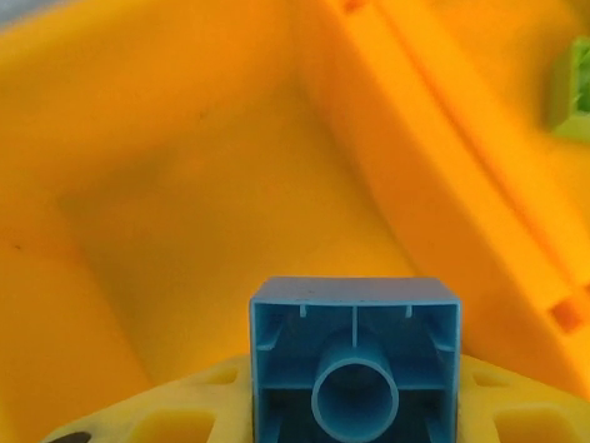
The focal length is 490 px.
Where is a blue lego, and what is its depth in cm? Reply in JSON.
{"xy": [355, 357], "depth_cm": 6.7}
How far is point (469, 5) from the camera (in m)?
0.204
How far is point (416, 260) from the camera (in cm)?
16.6
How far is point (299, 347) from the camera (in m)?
0.076
